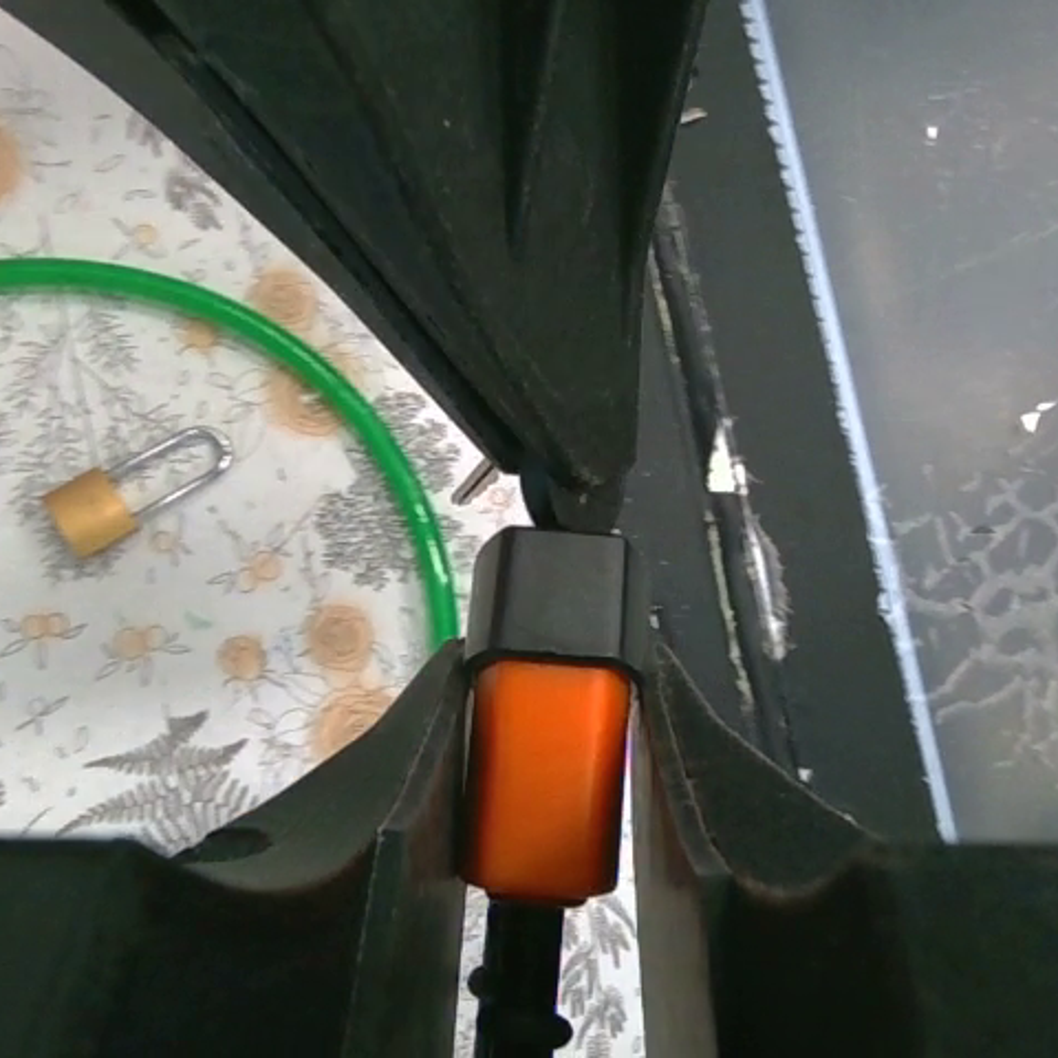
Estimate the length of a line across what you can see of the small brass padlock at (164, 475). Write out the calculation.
Physical size ≈ 7.3 cm
Edges: (58, 529), (227, 444)
Apparent size = √((227 − 58)² + (529 − 444)²) = 189 px
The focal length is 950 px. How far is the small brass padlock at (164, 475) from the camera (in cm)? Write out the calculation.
Depth = focal length × physical size / apparent size = 950 × 7.3 / 189 = 36.7 cm
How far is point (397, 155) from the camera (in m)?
0.087
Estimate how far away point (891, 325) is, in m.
0.458
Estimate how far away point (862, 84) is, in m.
0.474
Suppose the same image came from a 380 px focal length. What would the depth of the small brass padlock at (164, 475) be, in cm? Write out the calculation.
Depth = focal length × physical size / apparent size = 380 × 7.3 / 189 = 14.7 cm
